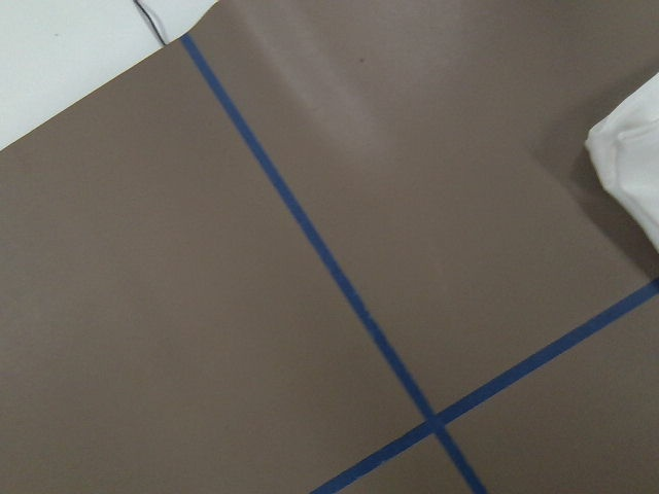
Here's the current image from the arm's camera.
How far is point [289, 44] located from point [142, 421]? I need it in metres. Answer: 0.362 m
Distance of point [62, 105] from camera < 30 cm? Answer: no
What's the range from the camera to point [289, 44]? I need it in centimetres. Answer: 44.1 cm
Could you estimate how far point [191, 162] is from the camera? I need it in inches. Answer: 17.4 in
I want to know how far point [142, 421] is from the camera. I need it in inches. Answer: 16.4 in
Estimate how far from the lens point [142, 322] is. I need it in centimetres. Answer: 42.9 cm
